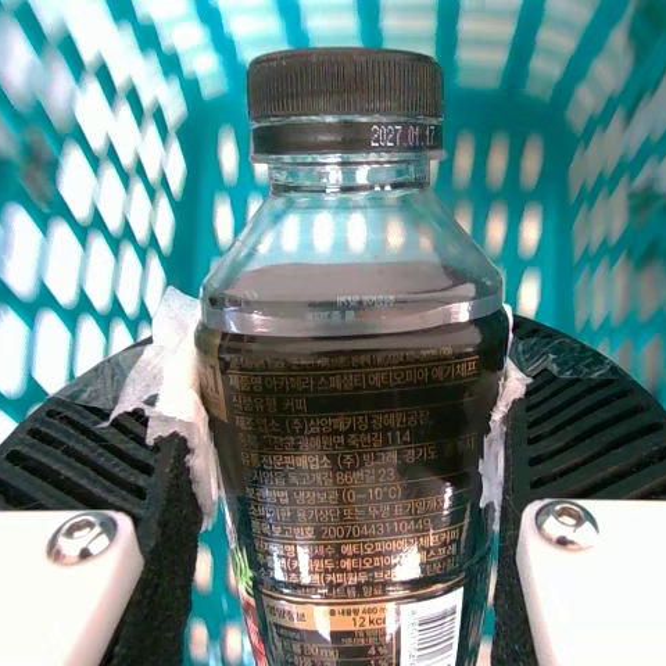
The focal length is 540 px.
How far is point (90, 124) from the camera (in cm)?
21.4
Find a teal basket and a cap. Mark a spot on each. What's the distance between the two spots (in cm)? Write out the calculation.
Teal basket: at (641, 165), depth ≈ 20.3 cm
Cap: at (343, 100), depth ≈ 9.2 cm
Offset across the image ≈ 10.4 cm
Depth offset = 20.3 - 9.2 = 11.1 cm
Straight-line distance = √(offset across the image² + depth offset²) = √(10.4² + 11.1²) = 15.2 cm
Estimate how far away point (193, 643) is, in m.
0.276
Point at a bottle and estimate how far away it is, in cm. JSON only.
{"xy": [351, 333], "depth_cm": 8.9}
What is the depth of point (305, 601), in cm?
10.1
